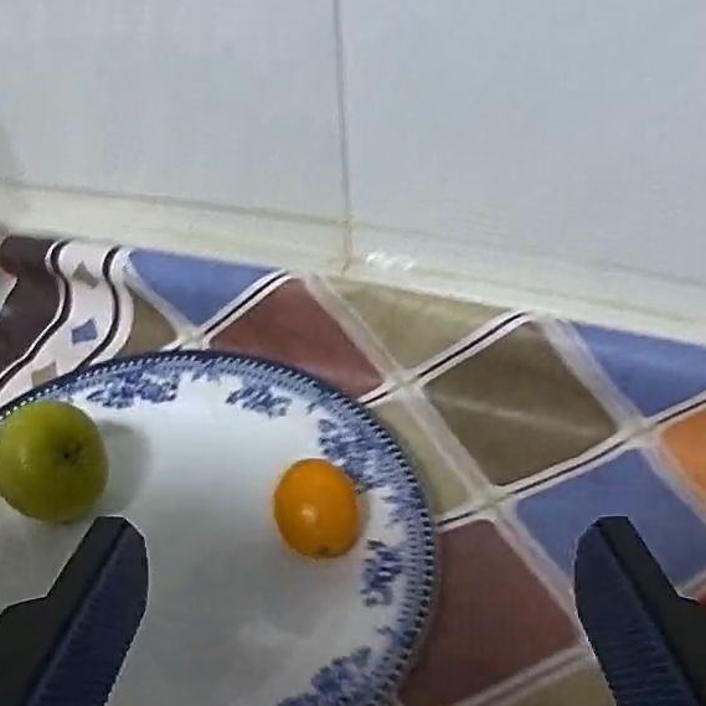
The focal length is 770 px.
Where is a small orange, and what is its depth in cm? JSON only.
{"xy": [319, 520], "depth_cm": 26.8}
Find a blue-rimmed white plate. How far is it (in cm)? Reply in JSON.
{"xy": [263, 655], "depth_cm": 24.2}
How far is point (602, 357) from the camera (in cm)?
31.0
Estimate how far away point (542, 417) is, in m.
0.323
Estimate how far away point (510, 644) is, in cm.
24.7
